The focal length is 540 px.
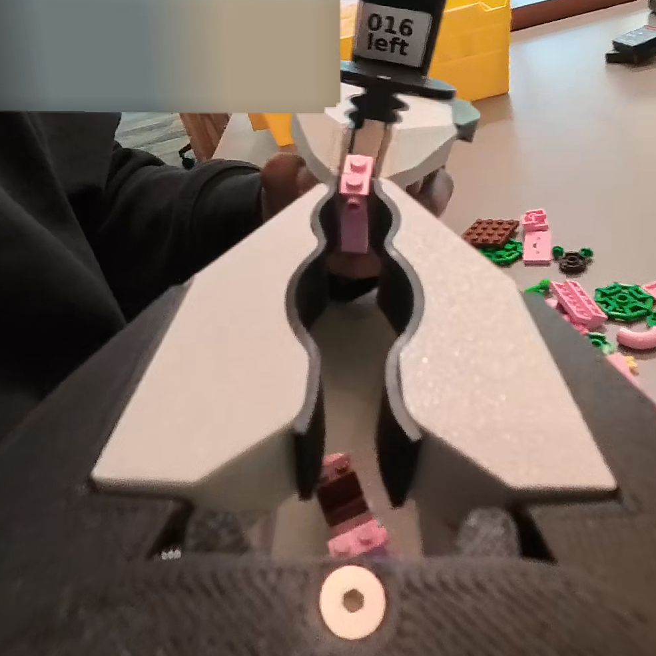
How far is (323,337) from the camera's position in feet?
1.060

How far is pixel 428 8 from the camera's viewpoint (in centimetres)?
24.4

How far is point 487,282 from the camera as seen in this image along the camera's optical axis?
94mm

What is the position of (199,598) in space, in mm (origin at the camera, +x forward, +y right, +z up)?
(56, -11, -24)

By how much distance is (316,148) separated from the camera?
16.2cm

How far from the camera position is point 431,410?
75 millimetres

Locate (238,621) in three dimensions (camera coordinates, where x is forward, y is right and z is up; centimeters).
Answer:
(5.5, -0.7, -2.5)

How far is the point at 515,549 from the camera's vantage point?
0.062 metres

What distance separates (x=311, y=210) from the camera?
113mm

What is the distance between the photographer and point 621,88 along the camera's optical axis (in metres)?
0.474

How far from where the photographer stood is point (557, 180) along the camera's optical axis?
0.382m
